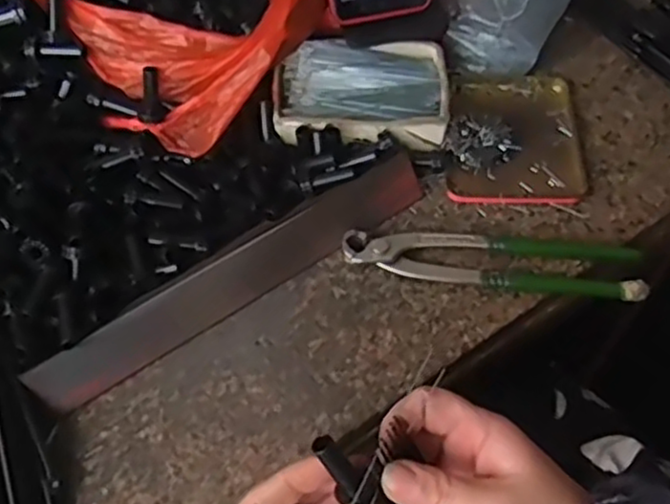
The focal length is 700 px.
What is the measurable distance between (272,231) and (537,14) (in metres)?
0.284

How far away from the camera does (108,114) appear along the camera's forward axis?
1.620 feet

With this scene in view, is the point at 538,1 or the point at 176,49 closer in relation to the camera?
the point at 176,49

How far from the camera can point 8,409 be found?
1.328 feet

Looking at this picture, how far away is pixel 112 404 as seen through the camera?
1.423ft

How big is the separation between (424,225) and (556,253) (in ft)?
0.302

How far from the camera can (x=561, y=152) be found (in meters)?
0.519

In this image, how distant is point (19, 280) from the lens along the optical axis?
1.423 ft

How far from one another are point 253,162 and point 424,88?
0.149m

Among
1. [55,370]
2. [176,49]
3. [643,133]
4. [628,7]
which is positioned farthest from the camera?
[628,7]

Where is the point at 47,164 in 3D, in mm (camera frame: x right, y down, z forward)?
(-188, -57, 463)

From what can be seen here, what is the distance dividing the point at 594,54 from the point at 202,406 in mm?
420

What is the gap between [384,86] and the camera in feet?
1.741

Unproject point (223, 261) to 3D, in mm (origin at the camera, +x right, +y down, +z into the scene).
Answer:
(-73, 6, 460)

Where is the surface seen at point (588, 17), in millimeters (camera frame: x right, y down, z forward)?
(217, -201, 590)

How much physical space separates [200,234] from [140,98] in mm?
104

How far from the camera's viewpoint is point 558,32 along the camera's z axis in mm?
592

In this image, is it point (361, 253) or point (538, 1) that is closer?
point (361, 253)

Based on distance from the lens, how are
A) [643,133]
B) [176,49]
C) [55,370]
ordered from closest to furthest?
1. [55,370]
2. [176,49]
3. [643,133]

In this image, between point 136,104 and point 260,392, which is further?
point 136,104

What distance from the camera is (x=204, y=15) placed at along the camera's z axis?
49.0 cm

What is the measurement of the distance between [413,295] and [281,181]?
122 mm

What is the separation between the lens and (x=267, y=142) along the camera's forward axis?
0.502 m
